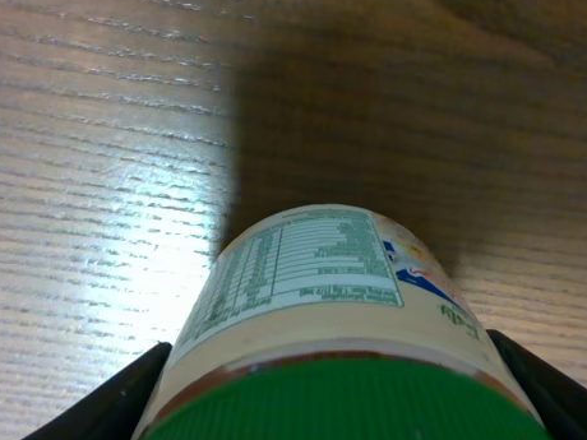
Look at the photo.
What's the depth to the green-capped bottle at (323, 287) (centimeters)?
7.3 cm
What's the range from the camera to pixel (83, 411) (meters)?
0.066 m
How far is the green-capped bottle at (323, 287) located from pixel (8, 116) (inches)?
3.4 in
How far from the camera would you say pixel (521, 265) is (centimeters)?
11.1 cm
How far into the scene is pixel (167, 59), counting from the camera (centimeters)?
9.7 cm
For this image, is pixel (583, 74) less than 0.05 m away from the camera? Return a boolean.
False
